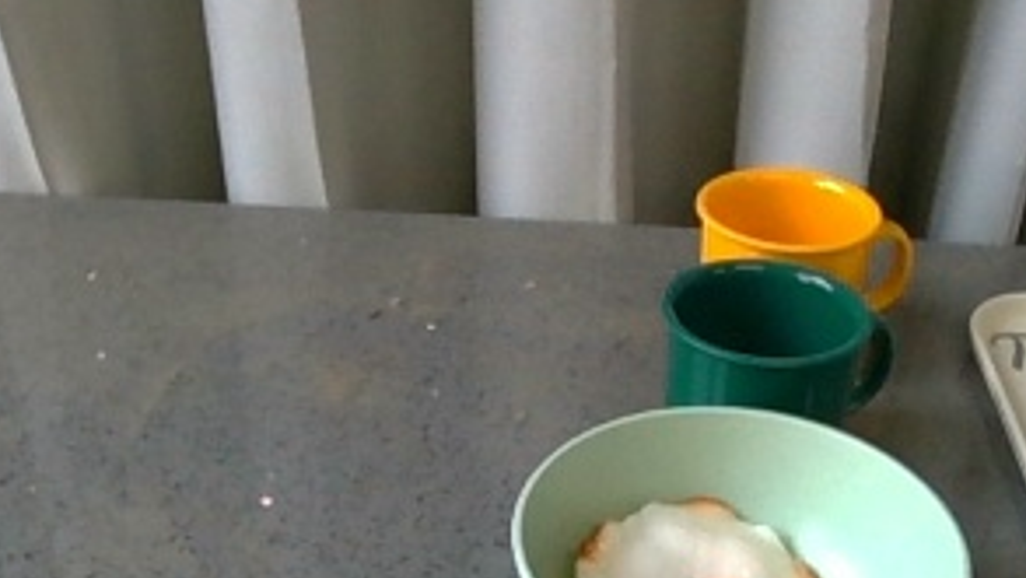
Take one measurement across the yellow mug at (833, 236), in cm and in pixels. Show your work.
True size ≈ 9.9 cm
Endpoints: (697, 199), (913, 258)
Apparent size = √((913 − 697)² + (258 − 199)²) = 224 px
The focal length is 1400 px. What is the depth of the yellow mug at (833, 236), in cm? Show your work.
Depth = focal length × true size ÷ apparent size = 1400 × 9.9 ÷ 224 = 61.9 cm
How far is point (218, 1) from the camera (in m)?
0.66
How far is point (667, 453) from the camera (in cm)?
46.4
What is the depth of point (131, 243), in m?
0.69
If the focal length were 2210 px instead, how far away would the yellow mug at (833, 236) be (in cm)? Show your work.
Depth = focal length × true size ÷ apparent size = 2210 × 9.9 ÷ 224 = 97.7 cm
